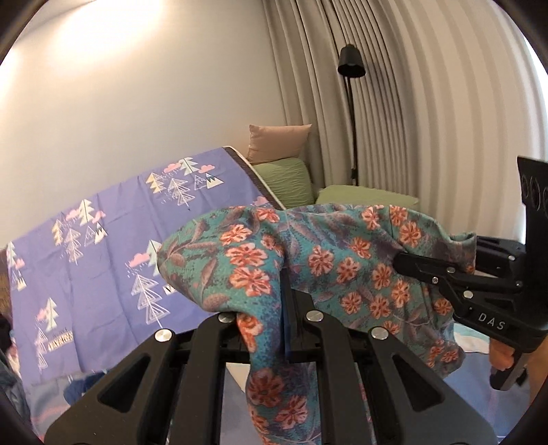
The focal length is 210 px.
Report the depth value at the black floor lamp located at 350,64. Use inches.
About 25.6in from the camera.
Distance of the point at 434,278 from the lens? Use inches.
Its depth is about 4.2in.
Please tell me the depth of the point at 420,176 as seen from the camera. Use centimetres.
Approximately 80.3cm.
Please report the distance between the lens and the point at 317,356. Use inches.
It's about 2.4in away.
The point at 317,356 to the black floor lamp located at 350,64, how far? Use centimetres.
Approximately 97.0cm.
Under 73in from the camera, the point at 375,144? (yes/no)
Yes
